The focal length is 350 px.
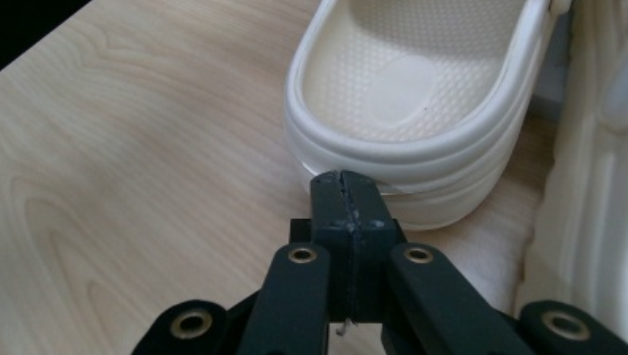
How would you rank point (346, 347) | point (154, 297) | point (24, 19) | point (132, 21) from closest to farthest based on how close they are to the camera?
1. point (346, 347)
2. point (154, 297)
3. point (132, 21)
4. point (24, 19)

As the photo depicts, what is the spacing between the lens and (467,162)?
0.098 meters

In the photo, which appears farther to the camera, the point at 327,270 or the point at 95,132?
the point at 95,132

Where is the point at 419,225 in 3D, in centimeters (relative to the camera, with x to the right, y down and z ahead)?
(3.8, 1.8, 12.6)

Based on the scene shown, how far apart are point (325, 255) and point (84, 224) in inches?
7.18

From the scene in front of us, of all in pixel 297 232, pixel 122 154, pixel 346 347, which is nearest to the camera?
pixel 297 232

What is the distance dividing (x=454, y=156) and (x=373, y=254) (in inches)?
1.51

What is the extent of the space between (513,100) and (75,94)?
0.968ft

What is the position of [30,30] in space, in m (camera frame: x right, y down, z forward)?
(-0.281, -0.146, 0.340)

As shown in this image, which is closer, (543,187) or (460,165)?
(460,165)

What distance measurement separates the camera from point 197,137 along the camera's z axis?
209mm

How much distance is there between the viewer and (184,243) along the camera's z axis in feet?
0.566

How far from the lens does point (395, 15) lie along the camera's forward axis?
0.171 metres

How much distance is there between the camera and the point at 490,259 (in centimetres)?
13.6

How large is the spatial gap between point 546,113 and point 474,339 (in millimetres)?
148

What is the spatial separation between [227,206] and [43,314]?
107 millimetres

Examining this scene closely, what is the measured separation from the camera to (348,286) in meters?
0.080

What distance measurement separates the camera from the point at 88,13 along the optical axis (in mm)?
326

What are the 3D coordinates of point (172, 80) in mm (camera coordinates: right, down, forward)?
(-100, -69, 243)

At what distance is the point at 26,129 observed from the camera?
0.838 feet

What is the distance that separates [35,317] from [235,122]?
0.474 ft

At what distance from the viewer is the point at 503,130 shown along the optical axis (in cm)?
10.0

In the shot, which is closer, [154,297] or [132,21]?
[154,297]
